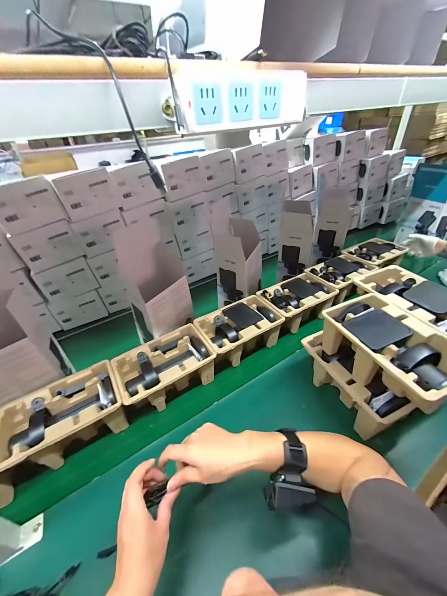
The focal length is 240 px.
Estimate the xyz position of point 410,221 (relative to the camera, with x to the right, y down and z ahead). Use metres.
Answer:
(0.888, -0.363, 1.139)

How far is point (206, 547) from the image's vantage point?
0.42 meters

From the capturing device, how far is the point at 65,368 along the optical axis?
627 millimetres

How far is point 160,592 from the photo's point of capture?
379mm

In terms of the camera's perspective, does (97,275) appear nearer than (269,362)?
No

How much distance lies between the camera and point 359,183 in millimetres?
1313

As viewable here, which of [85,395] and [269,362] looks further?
[269,362]

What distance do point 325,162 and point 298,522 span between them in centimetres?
135.8

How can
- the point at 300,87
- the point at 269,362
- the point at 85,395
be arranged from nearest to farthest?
1. the point at 300,87
2. the point at 85,395
3. the point at 269,362

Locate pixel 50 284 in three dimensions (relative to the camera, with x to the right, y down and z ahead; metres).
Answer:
(-0.531, -0.042, 0.736)

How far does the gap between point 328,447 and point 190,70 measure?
1.677ft

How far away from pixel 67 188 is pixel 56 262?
22.0 cm

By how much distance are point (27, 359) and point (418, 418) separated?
0.83 meters

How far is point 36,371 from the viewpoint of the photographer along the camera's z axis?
1.744 feet

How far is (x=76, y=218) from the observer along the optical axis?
27.29 inches

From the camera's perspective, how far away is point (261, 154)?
38.53 inches

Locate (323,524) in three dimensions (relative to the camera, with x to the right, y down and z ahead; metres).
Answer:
(0.159, 0.361, 0.384)

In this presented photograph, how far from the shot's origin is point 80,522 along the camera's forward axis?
425 mm

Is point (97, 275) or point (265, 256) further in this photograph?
point (265, 256)

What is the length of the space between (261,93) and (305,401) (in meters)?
0.59

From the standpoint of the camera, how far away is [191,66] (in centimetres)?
23.6

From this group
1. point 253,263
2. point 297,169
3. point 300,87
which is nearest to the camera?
point 300,87

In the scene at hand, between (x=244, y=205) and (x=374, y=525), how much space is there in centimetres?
98.7
